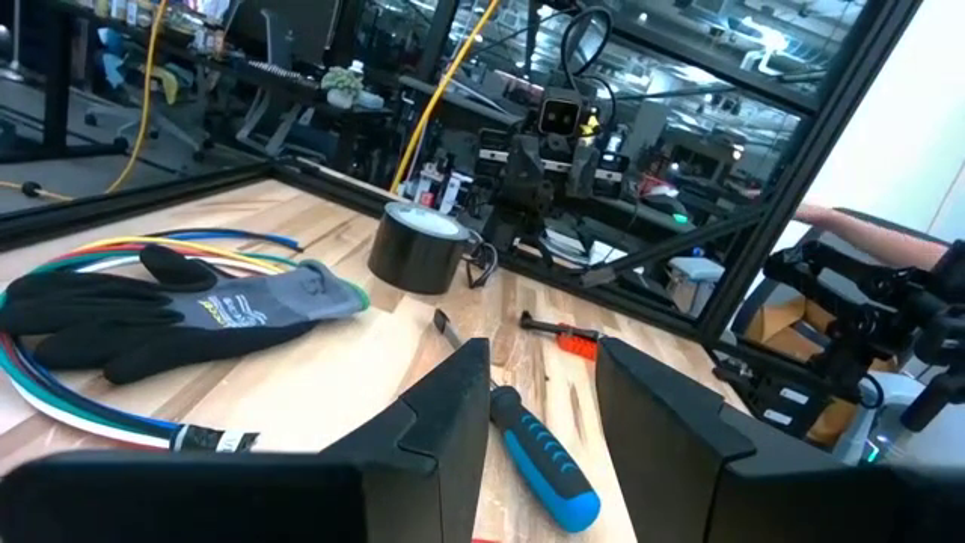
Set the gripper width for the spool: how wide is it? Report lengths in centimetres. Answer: 10
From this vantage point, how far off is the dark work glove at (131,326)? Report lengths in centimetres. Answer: 32
